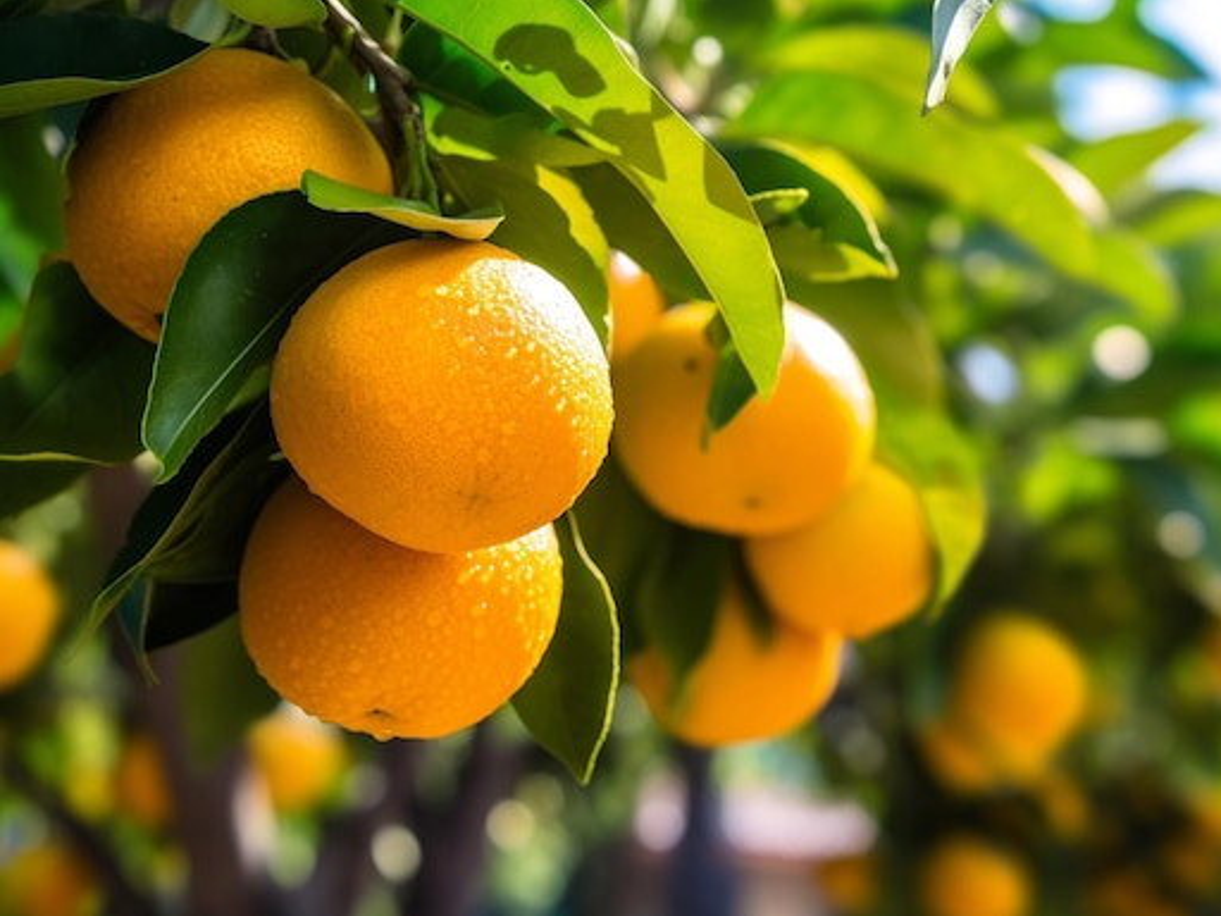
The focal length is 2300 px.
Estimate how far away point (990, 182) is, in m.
0.723
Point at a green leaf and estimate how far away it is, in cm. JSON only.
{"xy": [926, 158], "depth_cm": 71.4}
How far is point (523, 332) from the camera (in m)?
0.481
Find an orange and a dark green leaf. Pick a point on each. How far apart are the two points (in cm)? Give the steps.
Orange: at (442, 394), depth ~ 47.5 cm
Dark green leaf: at (242, 308), depth ~ 49.2 cm
Difference across the image ~ 4.9 cm
Depth difference = 49.2 - 47.5 = 1.7 cm
Straight-line distance = sqrt(difference across the image**2 + depth difference**2) = sqrt(4.9**2 + 1.7**2) = 5.2 cm
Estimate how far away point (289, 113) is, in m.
0.514
